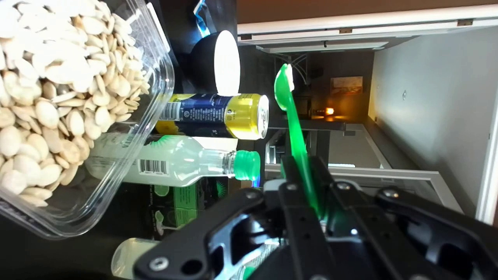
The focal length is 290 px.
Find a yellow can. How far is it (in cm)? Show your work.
Location: (199, 115)
Opposite edges: (211, 136), (213, 95)
Apparent size = √((213 − 211)² + (136 − 95)²) = 41 px
True size ≈ 5.2 cm
Distance from the camera = focal length × true size / apparent size = 290 × 5.2 / 41 = 36.8 cm
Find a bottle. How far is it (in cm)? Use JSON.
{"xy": [173, 161], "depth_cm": 24.8}
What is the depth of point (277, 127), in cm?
113.4
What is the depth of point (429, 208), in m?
0.11
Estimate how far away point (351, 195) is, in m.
0.12
